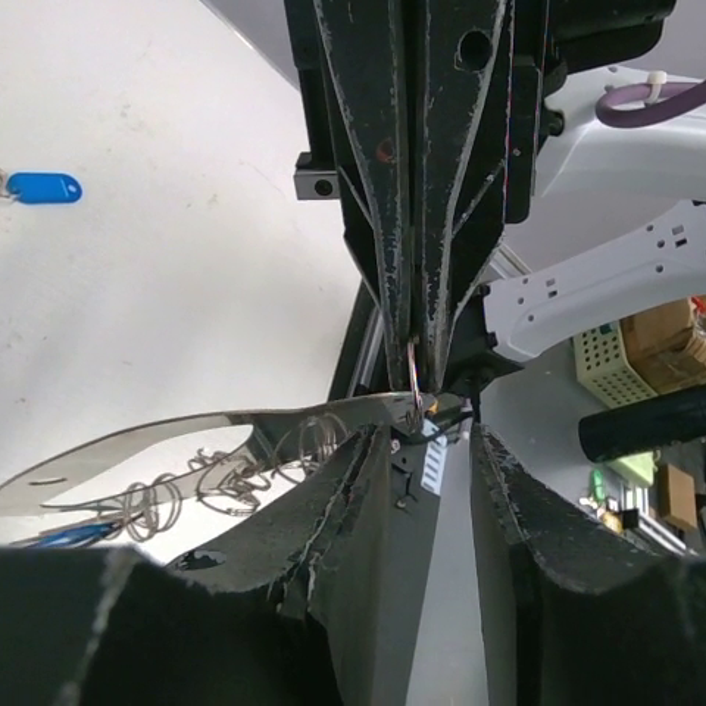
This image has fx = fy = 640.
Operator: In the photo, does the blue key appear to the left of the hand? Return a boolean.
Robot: true
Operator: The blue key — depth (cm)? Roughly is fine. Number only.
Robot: 44
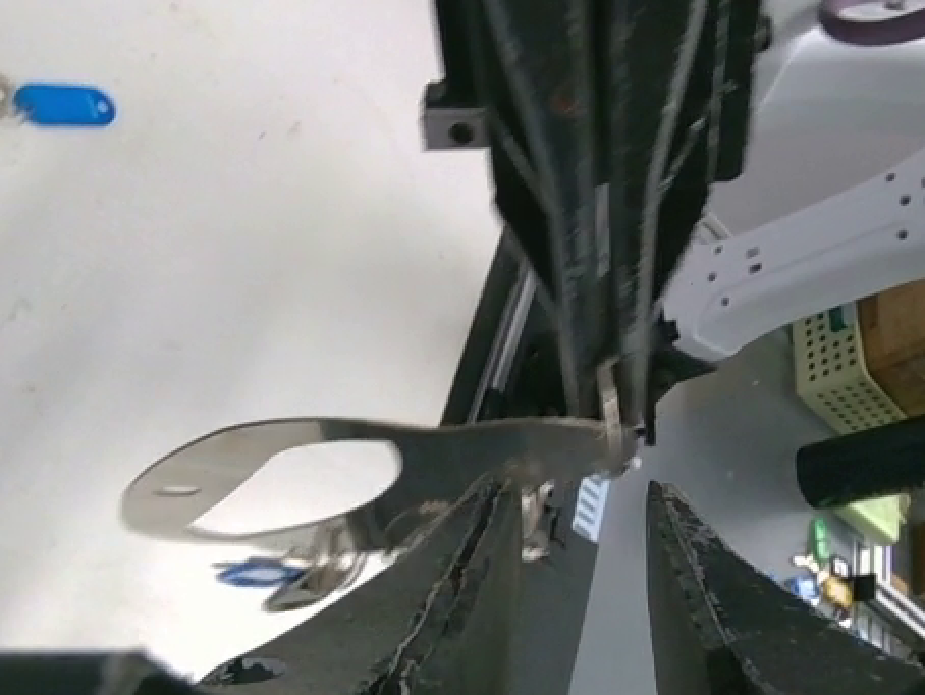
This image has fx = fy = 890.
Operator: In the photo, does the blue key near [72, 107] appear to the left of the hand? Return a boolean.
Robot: true
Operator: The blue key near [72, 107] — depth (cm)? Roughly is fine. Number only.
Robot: 45
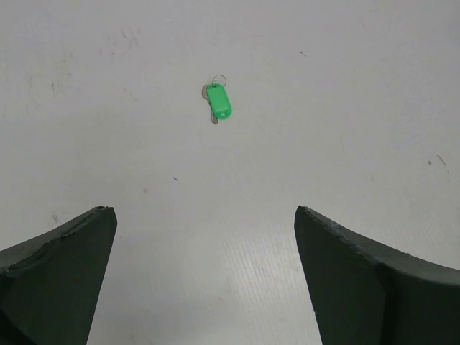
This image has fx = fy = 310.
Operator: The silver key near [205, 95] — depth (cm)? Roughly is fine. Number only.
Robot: 38
